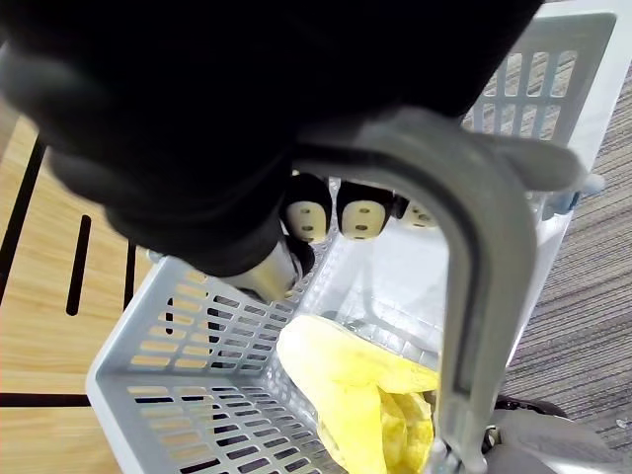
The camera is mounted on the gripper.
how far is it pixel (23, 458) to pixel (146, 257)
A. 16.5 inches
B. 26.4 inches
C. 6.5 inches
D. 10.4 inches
A. 16.5 inches

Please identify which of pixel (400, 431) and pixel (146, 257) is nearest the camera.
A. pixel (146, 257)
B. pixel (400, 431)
B. pixel (400, 431)

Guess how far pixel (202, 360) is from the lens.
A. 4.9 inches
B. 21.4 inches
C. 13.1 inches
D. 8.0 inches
C. 13.1 inches

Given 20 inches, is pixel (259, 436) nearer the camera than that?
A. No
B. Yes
B. Yes

